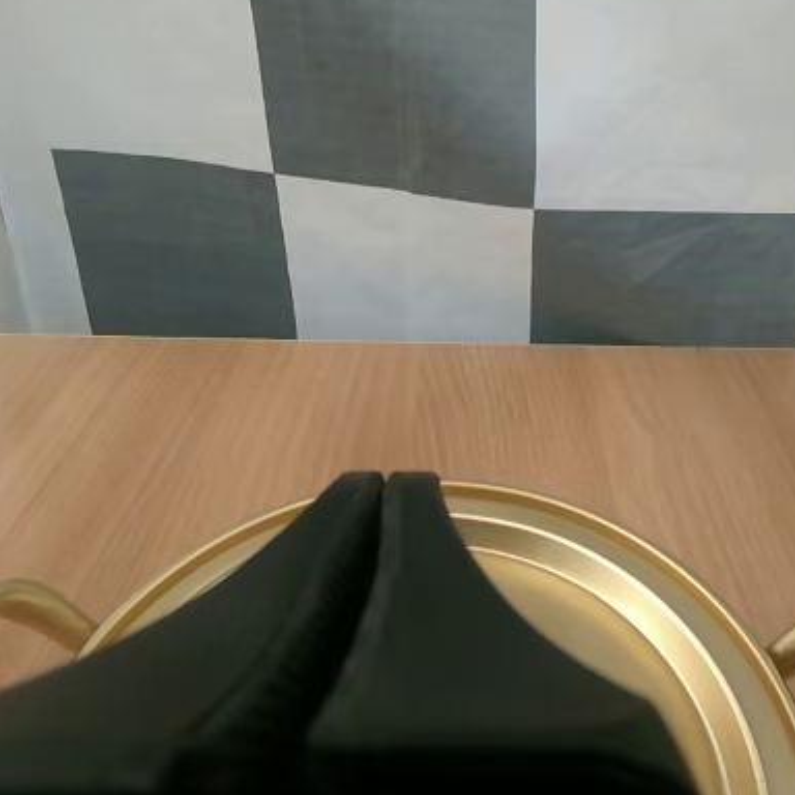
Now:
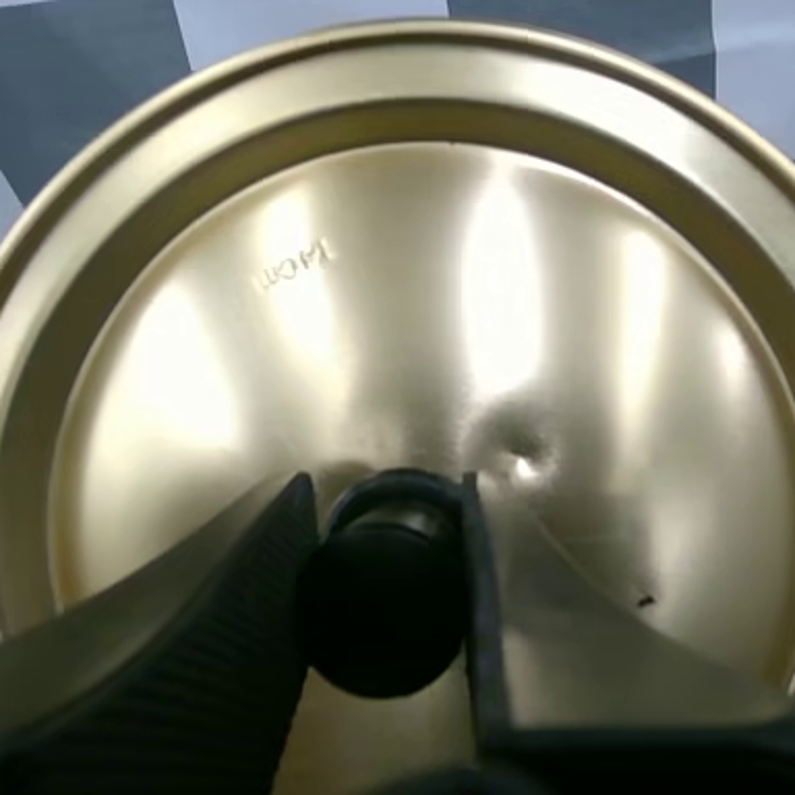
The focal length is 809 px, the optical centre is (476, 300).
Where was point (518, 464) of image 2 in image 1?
out of view
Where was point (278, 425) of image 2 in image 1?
out of view
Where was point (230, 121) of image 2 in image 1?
out of view
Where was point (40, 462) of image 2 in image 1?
out of view
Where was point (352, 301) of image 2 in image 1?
out of view
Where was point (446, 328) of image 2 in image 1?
out of view
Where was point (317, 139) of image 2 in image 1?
out of view
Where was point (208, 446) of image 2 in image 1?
out of view
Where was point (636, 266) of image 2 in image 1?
out of view
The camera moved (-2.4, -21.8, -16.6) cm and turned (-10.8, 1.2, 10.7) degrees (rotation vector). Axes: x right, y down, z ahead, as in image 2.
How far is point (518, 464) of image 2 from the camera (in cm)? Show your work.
In image 1: out of view, so can't triangulate
Depth by eye: about 14.9 cm
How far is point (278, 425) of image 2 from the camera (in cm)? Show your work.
In image 1: out of view, so can't triangulate
Depth by eye: about 15.1 cm
